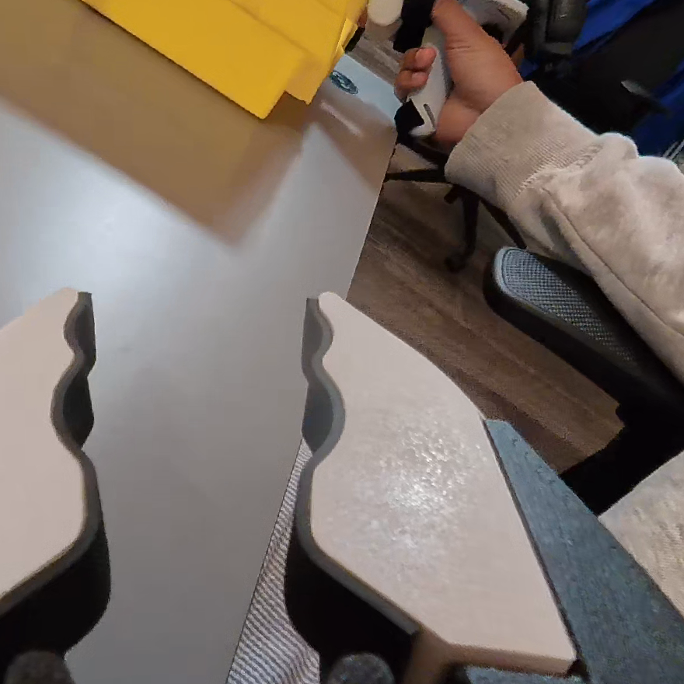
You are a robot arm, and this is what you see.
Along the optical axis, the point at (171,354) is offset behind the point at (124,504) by 50 mm.
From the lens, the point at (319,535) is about 75 mm away.
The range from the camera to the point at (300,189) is 374 mm.
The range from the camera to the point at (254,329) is 266 mm.
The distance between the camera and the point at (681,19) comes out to 2185 mm.
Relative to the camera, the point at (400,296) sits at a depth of 1958 mm.
